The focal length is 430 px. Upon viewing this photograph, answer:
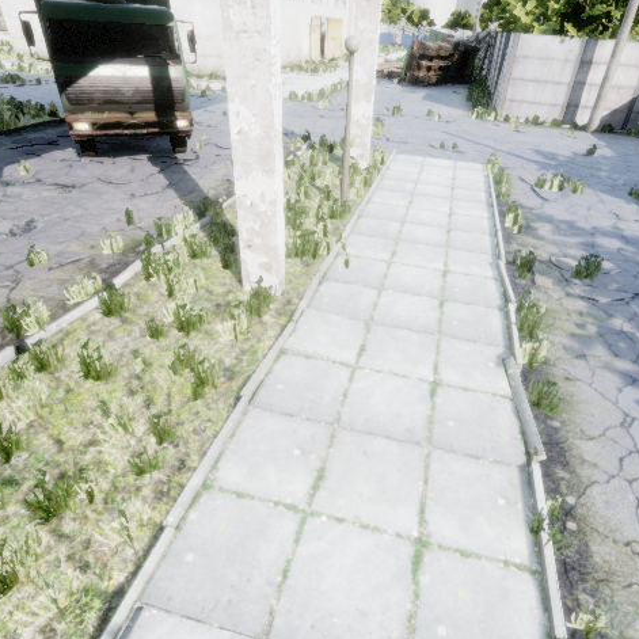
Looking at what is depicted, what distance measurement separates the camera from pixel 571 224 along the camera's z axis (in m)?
9.68

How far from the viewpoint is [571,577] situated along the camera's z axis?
3.51 metres

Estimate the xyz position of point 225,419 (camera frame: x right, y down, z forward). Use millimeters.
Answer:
(-988, 1063, 4817)

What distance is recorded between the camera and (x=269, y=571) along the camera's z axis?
3.57 m

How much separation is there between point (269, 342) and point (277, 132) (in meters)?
2.75

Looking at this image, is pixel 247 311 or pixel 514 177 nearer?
pixel 247 311

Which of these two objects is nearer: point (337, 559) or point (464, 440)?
point (337, 559)

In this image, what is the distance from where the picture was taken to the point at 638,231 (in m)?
9.48

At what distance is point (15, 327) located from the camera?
574 cm

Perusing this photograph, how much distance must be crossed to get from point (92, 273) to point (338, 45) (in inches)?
1968

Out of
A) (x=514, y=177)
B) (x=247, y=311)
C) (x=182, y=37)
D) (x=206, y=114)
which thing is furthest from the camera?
(x=182, y=37)

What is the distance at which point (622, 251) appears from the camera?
8551 mm

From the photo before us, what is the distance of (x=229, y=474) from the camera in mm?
4279

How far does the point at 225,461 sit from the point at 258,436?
415 mm

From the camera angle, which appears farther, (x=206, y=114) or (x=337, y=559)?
(x=206, y=114)

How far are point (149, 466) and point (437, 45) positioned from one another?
3329cm

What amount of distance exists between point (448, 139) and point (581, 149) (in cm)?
523

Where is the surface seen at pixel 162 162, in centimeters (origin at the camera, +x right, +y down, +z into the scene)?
(-440, -447, 1237)

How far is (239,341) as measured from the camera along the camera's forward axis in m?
5.92

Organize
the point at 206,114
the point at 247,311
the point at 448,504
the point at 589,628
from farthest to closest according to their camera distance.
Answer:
the point at 206,114 → the point at 247,311 → the point at 448,504 → the point at 589,628

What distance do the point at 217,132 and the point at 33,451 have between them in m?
13.9

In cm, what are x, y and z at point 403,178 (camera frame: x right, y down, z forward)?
(243, -407, 1210)

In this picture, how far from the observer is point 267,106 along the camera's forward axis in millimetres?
5269
